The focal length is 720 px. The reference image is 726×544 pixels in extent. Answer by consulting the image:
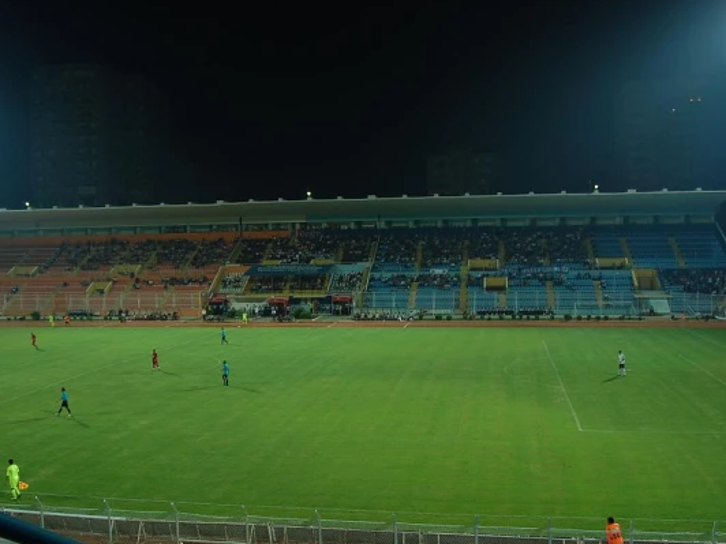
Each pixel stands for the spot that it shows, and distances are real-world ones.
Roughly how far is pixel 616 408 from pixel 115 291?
2395 inches

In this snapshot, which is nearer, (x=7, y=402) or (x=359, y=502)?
(x=359, y=502)

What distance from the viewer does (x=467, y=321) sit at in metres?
63.3

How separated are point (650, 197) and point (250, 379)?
55.4m

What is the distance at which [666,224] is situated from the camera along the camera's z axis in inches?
3114

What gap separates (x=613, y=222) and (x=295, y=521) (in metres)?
72.2

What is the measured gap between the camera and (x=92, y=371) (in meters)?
37.4

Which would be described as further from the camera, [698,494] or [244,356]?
[244,356]

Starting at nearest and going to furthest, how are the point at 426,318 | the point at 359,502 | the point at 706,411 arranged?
the point at 359,502, the point at 706,411, the point at 426,318

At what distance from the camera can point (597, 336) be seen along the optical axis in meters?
50.6

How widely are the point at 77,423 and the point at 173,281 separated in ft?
172

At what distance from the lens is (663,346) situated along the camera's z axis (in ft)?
144

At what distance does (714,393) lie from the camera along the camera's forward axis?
2961cm

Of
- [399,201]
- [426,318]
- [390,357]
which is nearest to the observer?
[390,357]

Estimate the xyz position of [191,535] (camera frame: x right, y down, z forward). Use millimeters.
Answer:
(-3535, 5436, 14474)

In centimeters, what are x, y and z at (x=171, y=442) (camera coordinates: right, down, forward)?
(-630, 561, 2316)

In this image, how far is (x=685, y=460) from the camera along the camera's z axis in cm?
2064

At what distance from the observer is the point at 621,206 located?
7875cm

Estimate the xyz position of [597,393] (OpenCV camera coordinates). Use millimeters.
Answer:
(9729, 5073, 30026)

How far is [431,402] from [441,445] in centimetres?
612

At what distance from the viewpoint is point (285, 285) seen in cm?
7471

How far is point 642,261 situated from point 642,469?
57542 mm

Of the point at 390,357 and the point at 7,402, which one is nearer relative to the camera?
the point at 7,402
